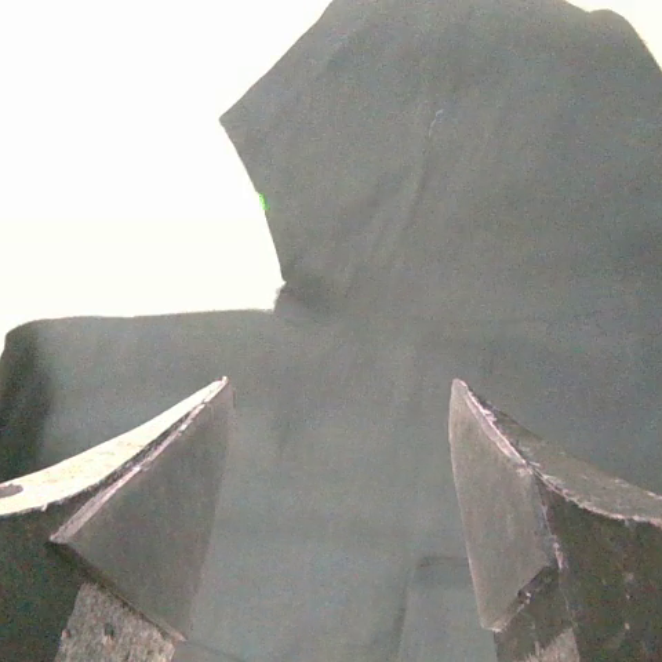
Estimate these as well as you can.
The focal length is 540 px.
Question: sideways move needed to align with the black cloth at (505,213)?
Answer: 7.2 cm to the right

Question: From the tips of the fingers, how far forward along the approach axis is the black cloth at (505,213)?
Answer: 12.1 cm

